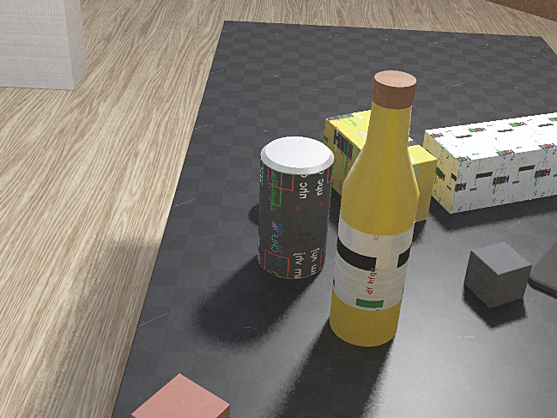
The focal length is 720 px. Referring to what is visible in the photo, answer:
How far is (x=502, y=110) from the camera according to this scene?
102.4cm

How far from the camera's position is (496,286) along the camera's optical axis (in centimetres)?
64.4

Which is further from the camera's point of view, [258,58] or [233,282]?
[258,58]

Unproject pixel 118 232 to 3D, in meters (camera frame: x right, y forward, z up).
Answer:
(-0.395, 1.792, -0.057)

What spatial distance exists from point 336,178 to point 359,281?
0.836 feet

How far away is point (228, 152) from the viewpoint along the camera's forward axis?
34.95 inches

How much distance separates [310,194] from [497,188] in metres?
0.270

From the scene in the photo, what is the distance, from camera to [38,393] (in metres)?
1.353

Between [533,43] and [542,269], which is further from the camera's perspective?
[533,43]

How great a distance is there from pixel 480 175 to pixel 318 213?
0.738ft

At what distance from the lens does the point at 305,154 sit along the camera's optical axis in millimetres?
636

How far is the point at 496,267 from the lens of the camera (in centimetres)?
64.5

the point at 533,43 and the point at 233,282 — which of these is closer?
the point at 233,282

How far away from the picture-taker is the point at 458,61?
3.870 feet

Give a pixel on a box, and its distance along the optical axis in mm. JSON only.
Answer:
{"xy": [520, 159], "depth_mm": 780}

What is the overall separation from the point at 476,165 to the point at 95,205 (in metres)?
1.320

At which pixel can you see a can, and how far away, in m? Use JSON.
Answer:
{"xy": [293, 206], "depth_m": 0.634}

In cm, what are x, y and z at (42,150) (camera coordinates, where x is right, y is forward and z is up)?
(-69.1, 212.2, 17.1)

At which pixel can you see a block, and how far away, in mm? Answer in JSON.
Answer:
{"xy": [497, 274], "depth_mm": 637}

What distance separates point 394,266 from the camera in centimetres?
56.9
